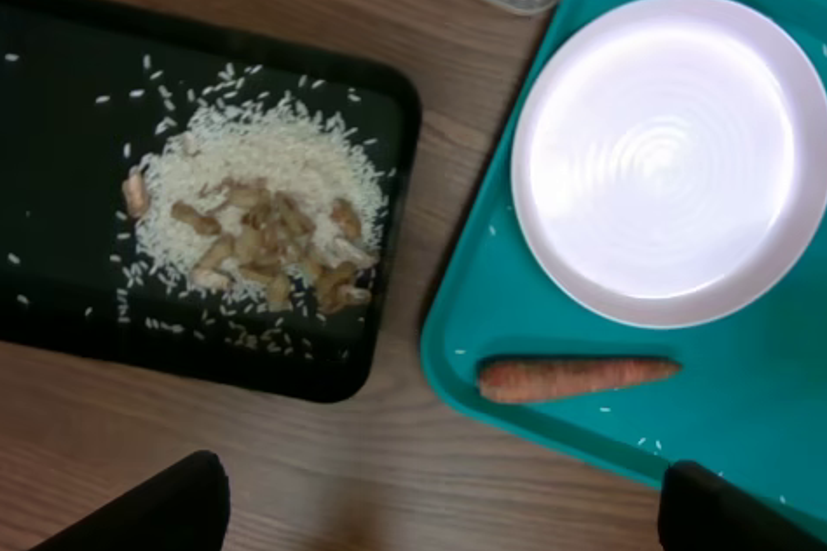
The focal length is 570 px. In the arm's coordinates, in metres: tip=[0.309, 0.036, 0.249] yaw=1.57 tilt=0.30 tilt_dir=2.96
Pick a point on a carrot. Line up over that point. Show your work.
Carrot: pixel (517, 379)
Where the gripper would land: (423, 268)
Gap right in the picture ≈ 0.056 m
Gap up in the picture ≈ -0.063 m
Picture right, in the arm's axes = (cos(yaw), sin(yaw)) = (cos(1.57), sin(1.57)) = (0.001, 1.000)
Picture up, in the arm's axes = (-sin(yaw), cos(yaw)) = (-1.000, 0.001)
Move = gap right × picture right + gap up × picture up = 0.056 × (0.001, 1.000) + (-0.063) × (-1.000, 0.001) = (0.063, 0.056) m
New position = tip + move = (0.309, 0.036) + (0.063, 0.056) = (0.372, 0.092) m
Distance to move = √(0.063² + 0.056²) = 0.084 m
Lined up before the move (within 0.02 m)? 0.084 ≥ 0.02, so no
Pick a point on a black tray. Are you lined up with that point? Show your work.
Black tray: pixel (35, 203)
Where the gripper would land: (423, 268)
Gap right in the picture ≈ -0.227 m
Gap up in the picture ≈ 0.040 m
Picture right, in the arm's axes = (cos(yaw), sin(yaw)) = (cos(1.57), sin(1.57)) = (0.001, 1.000)
Picture up, in the arm's axes = (-sin(yaw), cos(yaw)) = (-1.000, 0.001)
Move = gap right × picture right + gap up × picture up = -0.227 × (0.001, 1.000) + 0.040 × (-1.000, 0.001) = (-0.040, -0.227) m
New position = tip + move = (0.309, 0.036) + (-0.040, -0.227) = (0.269, -0.191) m
Distance to move = √((-0.040)² + (-0.227)²) = 0.230 m
Lined up (within 0.02 m)? 0.230 ≥ 0.02, so no
